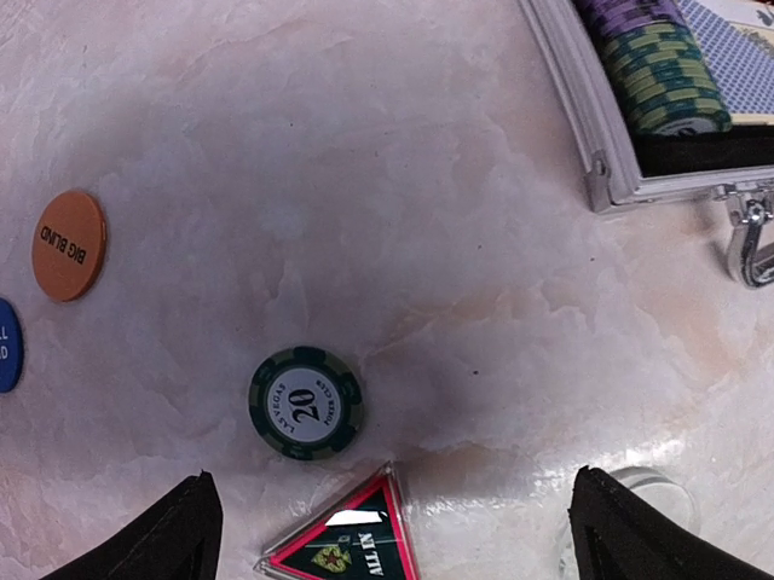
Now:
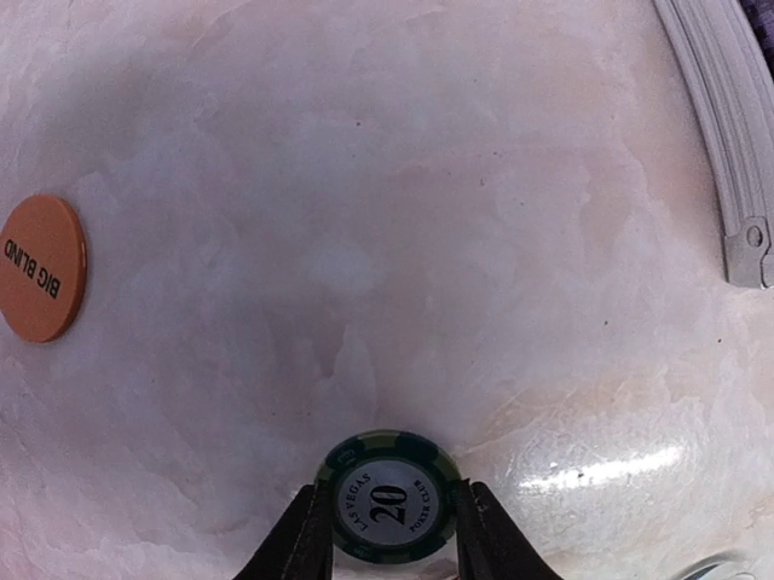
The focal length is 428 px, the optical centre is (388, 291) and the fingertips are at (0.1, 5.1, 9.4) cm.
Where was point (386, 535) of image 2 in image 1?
[309, 433]
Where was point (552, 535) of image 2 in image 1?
[461, 428]
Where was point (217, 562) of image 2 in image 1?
[197, 464]
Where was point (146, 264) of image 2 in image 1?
[150, 232]
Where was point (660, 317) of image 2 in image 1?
[530, 240]
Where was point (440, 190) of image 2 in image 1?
[347, 162]
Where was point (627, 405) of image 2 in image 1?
[508, 313]
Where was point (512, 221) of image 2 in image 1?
[399, 178]
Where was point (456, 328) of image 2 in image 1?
[362, 256]
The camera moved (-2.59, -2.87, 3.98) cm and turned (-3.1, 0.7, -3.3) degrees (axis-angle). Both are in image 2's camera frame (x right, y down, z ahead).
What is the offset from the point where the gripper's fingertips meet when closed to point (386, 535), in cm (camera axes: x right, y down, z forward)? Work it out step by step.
Same point in image 1: (309, 433)
Lens distortion: too large to triangulate
Estimated depth ≈ 9.9 cm
Right of the camera ≈ 0.0 cm
Down from the camera ≈ 6.4 cm
Offset = (right, down, depth) − fingertips = (0.0, 6.4, 9.9) − (0.1, 5.1, 9.4) = (-0.1, 1.3, 0.5) cm
Is that point where the fingertips would close? maybe
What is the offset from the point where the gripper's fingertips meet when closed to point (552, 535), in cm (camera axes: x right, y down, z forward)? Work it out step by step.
Same point in image 1: (461, 428)
Lens distortion: too large to triangulate
Estimated depth ≈ 10.0 cm
Right of the camera ≈ 4.6 cm
Down from the camera ≈ 6.8 cm
Offset = (right, down, depth) − fingertips = (4.6, 6.8, 10.0) − (0.1, 5.1, 9.4) = (4.5, 1.7, 0.6) cm
Is that point where the fingertips would close? no
